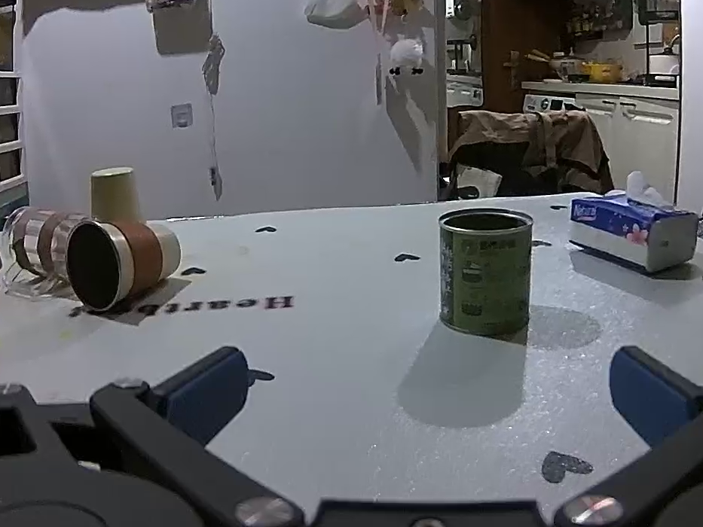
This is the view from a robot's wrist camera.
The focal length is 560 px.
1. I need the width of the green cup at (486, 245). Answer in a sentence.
Measured across, the green cup at (486, 245) comes to 6.9 cm.
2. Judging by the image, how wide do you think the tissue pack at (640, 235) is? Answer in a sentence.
The estimated width of the tissue pack at (640, 235) is 6.5 cm.
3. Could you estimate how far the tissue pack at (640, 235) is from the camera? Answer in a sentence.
The distance between the lens and the tissue pack at (640, 235) is 53.7 cm.
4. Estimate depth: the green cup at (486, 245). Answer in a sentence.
The camera sees the green cup at (486, 245) at a depth of 41.5 cm.
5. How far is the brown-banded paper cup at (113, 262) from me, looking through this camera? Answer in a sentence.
Along the camera's viewing axis, the brown-banded paper cup at (113, 262) is 45.0 cm out.
